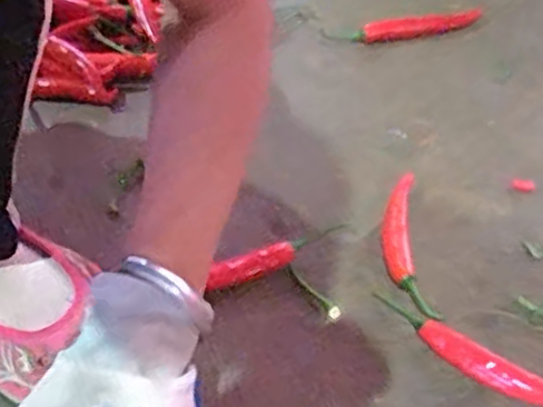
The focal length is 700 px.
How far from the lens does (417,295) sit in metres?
0.457

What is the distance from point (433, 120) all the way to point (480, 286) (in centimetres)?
19.7

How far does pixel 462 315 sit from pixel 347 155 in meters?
0.181

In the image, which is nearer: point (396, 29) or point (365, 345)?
point (365, 345)

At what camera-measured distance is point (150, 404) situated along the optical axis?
313 mm

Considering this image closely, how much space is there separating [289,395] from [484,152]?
11.02 inches

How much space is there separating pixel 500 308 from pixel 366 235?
0.352ft

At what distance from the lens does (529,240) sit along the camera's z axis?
1.639 ft

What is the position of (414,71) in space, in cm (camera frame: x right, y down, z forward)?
(13.7, -12.6, 67.9)

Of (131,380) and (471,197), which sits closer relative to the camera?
(131,380)

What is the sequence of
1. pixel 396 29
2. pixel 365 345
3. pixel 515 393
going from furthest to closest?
1. pixel 396 29
2. pixel 365 345
3. pixel 515 393

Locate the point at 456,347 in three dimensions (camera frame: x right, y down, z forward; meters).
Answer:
(0.113, 0.088, 0.423)

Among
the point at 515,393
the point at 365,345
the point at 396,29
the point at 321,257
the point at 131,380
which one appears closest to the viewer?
the point at 131,380

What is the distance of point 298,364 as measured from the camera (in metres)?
0.439

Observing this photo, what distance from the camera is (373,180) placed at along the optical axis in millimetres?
550

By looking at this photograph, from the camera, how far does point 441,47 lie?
700 millimetres

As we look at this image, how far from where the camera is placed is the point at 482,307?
456 mm

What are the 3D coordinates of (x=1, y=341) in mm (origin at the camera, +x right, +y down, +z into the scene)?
(-158, 81, 407)

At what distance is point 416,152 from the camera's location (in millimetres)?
581

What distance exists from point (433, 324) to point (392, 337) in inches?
1.15

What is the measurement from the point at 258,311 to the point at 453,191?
0.187 metres

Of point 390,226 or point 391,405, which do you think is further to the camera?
point 390,226

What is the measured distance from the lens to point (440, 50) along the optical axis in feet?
2.295
